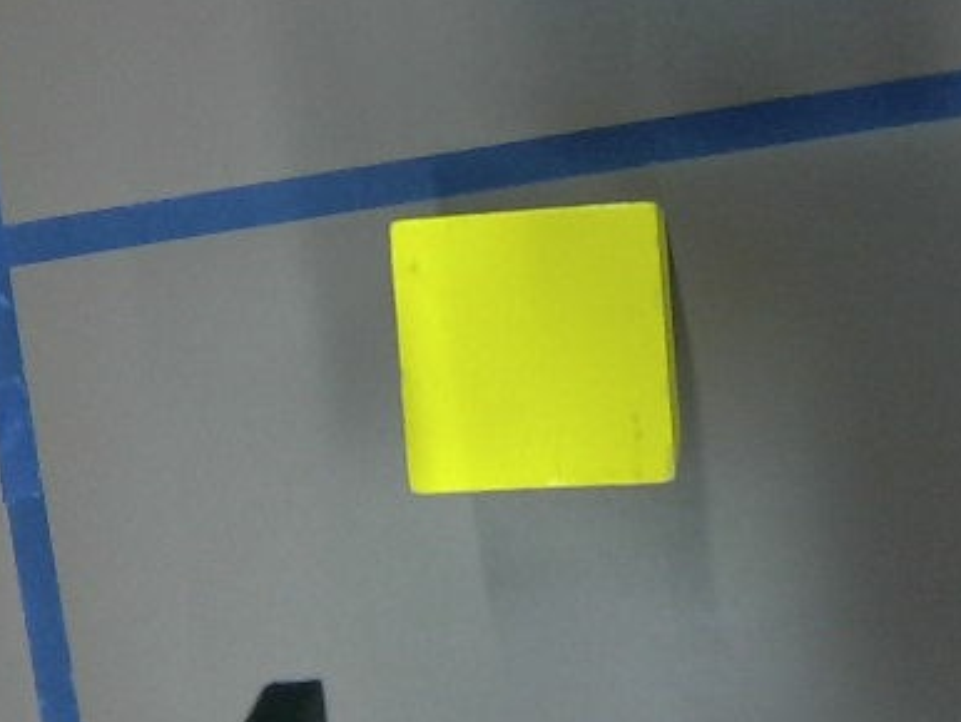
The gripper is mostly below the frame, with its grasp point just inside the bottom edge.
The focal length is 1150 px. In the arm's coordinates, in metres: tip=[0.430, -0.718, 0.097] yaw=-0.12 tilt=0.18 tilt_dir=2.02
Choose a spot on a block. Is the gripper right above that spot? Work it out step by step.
Block: pixel (534, 309)
Spot straight below the gripper: (684, 563)
Offset right in the image ≈ -0.025 m
Offset up in the image ≈ 0.055 m
Image right, in the arm's axes = (cos(yaw), sin(yaw)) = (cos(-0.12), sin(-0.12)) = (0.993, -0.120)
Image up, in the arm's axes = (-sin(yaw), cos(yaw)) = (0.120, 0.993)
Move = offset right * image right + offset up * image up = -0.025 * (0.993, -0.120) + 0.055 * (0.120, 0.993) = (-0.018, 0.058) m
New position = tip + move = (0.430, -0.718) + (-0.018, 0.058) = (0.412, -0.660) m
Length of the move = sqrt((-0.018)^2 + 0.058^2) = 0.061 m
Lined up (within 0.02 m)? 0.061 >= 0.02, so no
